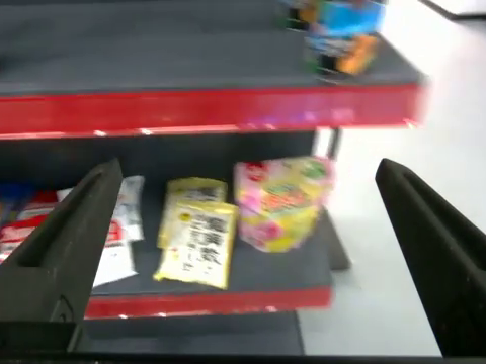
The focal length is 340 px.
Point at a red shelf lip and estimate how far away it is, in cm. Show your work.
Location: (235, 110)
Endpoints: (159, 91), (160, 133)
Apparent span = √((160 - 159)² + (133 - 91)²) = 42 px
Actual span ≈ 4.0 cm
Distance = focal length × actual span / apparent span = 340 × 4.0 / 42 = 32.4 cm
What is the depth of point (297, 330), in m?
0.978
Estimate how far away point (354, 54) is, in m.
0.298
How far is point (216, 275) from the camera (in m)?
0.628
